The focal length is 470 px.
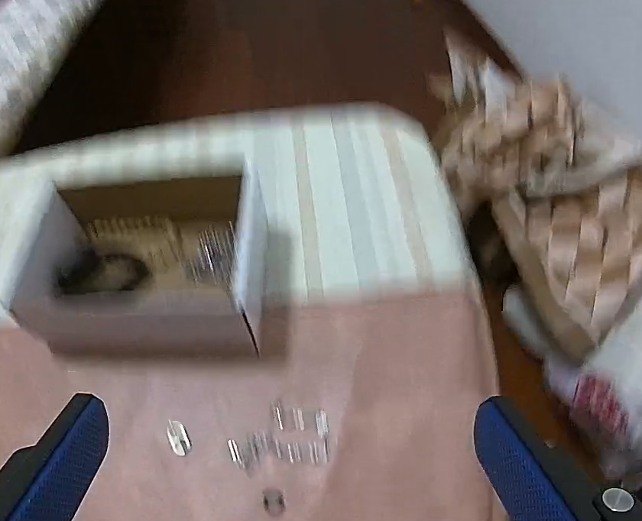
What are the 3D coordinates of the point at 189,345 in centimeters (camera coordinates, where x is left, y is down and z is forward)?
(9.2, 6.0, 32.0)

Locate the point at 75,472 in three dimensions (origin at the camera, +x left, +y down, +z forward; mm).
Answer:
(51, 45, 82)

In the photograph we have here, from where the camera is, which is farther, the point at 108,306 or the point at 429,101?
the point at 429,101

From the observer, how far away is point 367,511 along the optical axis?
0.868 feet

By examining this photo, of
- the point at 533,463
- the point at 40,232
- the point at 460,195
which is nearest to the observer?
the point at 533,463

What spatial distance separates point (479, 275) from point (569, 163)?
270mm

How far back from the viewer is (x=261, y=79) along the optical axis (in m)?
1.28

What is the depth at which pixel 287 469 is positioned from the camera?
11.13 inches

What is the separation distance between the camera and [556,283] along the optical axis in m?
0.64

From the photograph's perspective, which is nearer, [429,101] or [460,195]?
[460,195]

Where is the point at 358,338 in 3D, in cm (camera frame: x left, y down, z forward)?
(-2.7, 5.5, 33.3)

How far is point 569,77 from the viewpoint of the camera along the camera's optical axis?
0.91 metres

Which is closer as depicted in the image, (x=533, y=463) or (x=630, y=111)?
(x=533, y=463)

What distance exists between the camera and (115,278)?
36.8 centimetres

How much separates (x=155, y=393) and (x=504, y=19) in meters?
1.32

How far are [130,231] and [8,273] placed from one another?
137 millimetres

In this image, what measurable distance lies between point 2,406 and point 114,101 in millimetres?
1203

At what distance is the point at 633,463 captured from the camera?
21.91 inches

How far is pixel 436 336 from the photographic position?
13.01 inches

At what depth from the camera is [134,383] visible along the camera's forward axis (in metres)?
0.32

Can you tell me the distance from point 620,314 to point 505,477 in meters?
0.66

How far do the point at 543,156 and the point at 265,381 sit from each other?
1.950 ft

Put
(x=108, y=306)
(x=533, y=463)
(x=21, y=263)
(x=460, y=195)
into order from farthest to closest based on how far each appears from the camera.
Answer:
(x=460, y=195) > (x=21, y=263) > (x=108, y=306) > (x=533, y=463)
